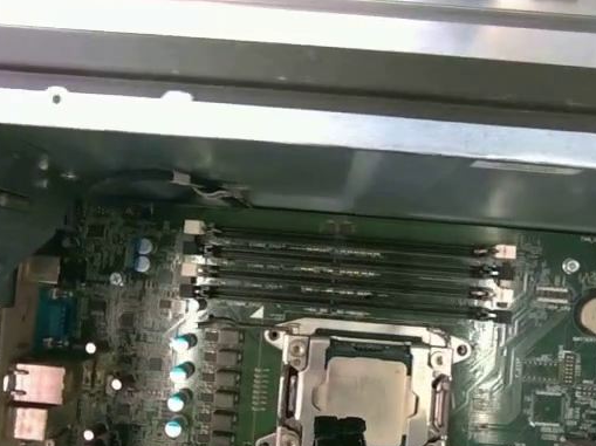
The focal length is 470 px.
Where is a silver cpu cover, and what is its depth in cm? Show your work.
Position in the image: (384, 375)
Opposite edges: (280, 389), (449, 403)
Apparent size = √((449 − 280)² + (403 − 389)²) = 170 px
Physical size ≈ 8.3 cm
Depth = focal length × physical size ÷ apparent size = 470 × 8.3 ÷ 170 = 22.9 cm
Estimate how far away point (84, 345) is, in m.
0.23
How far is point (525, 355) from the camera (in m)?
0.23
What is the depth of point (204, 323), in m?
0.23
